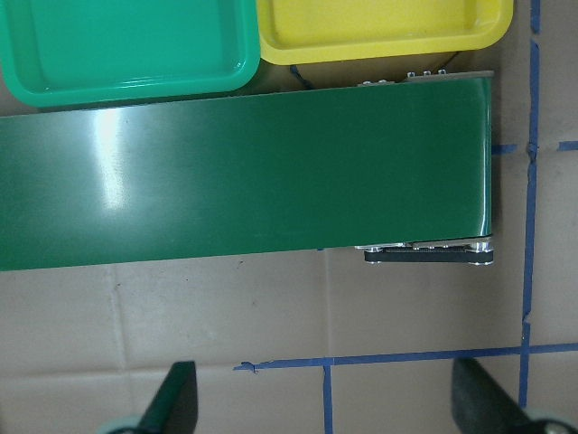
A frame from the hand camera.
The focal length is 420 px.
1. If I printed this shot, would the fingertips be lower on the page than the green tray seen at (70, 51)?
yes
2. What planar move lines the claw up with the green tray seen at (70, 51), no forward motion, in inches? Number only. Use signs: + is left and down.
9.8, -8.2
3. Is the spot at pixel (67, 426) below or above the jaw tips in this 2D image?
below
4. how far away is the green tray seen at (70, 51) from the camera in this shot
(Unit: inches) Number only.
17.5
